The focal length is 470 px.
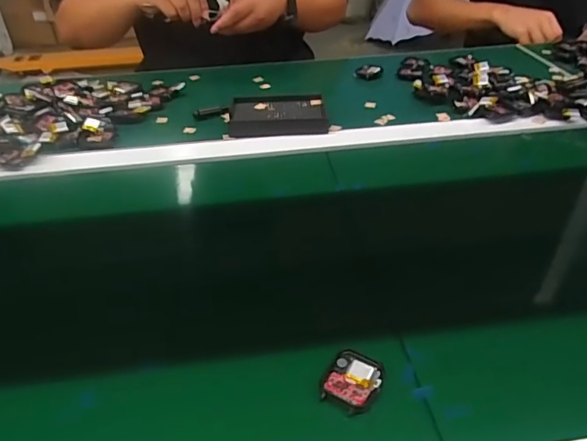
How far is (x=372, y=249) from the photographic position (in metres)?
1.069

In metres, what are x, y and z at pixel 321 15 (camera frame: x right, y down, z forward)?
(0.056, -0.418, 0.962)

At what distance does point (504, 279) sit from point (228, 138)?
0.672m

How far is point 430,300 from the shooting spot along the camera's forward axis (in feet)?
3.454

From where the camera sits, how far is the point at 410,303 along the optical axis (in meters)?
1.063

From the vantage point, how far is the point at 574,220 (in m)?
0.814

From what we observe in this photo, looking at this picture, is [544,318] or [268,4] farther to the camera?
[544,318]

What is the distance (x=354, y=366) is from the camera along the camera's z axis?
35.0 cm

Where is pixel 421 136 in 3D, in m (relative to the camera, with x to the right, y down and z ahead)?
(0.173, -0.113, 0.638)

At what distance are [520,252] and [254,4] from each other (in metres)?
0.697

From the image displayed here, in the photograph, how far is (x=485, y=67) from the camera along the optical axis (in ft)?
2.648

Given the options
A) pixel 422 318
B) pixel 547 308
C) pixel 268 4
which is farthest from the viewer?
pixel 422 318

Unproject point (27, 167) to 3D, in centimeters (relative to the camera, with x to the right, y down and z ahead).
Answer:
(-32.8, -6.4, 57.7)

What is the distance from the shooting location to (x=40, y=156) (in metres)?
0.590

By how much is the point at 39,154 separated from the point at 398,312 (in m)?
0.787

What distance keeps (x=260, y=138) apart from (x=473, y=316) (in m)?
0.660

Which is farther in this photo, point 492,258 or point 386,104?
point 492,258

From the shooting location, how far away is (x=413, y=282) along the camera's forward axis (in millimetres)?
1060

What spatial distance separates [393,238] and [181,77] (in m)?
0.563

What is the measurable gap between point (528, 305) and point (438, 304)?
17.8 centimetres

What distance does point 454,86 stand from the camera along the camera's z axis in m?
0.729

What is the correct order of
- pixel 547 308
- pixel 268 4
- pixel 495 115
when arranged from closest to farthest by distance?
pixel 495 115, pixel 268 4, pixel 547 308

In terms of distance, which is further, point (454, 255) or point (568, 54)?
point (454, 255)
